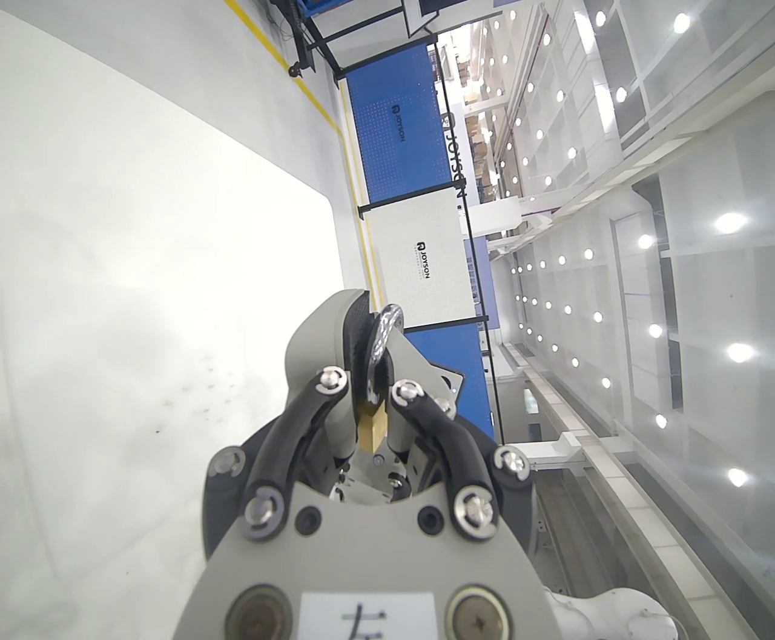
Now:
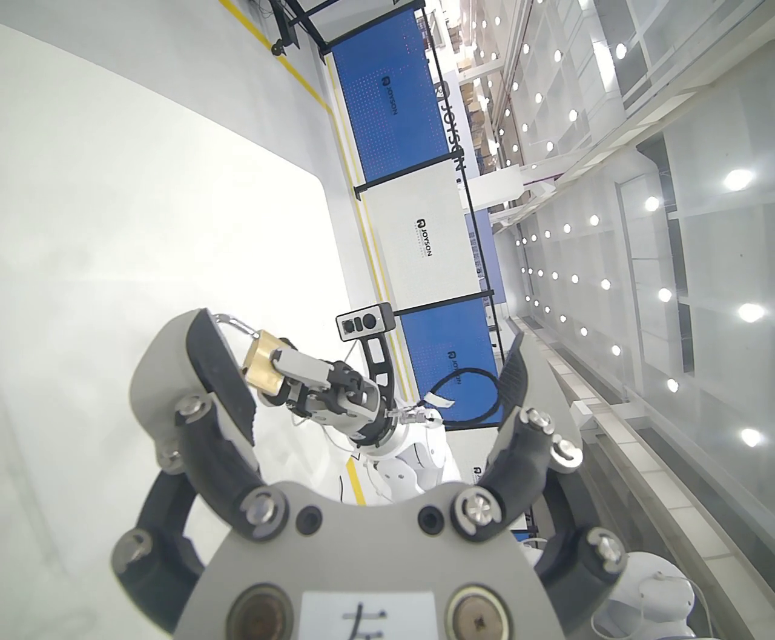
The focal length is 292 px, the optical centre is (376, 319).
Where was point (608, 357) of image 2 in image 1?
[598, 390]
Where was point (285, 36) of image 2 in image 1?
[303, 59]
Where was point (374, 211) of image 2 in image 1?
[376, 231]
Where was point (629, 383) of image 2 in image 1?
[618, 416]
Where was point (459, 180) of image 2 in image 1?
[460, 207]
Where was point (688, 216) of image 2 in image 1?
[680, 255]
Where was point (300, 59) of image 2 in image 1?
[315, 82]
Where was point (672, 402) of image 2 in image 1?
[660, 438]
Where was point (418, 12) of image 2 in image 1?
[430, 46]
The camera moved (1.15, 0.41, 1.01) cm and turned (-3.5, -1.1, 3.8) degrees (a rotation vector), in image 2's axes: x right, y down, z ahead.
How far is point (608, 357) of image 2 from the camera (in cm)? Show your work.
Match in image 1: (598, 390)
Lens distortion: too large to triangulate
Estimated depth: about 655.5 cm
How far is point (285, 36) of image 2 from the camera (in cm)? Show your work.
Match in image 1: (303, 59)
Lens distortion: too large to triangulate
Estimated depth: about 187.4 cm
